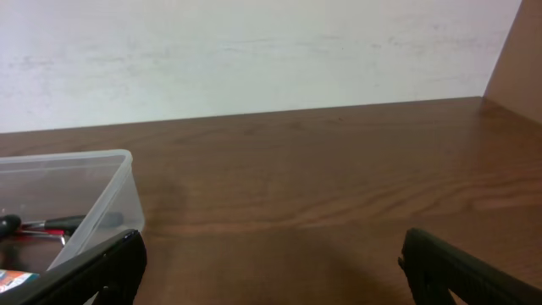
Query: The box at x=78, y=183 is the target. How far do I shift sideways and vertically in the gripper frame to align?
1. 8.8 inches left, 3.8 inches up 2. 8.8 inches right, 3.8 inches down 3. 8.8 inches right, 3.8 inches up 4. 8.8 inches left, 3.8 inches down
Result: 4
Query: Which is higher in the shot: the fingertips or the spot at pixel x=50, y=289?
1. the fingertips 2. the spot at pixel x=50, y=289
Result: 1
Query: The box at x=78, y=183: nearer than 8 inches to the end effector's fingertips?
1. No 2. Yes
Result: 1
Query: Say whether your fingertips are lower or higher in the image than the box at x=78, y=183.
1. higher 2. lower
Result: 2
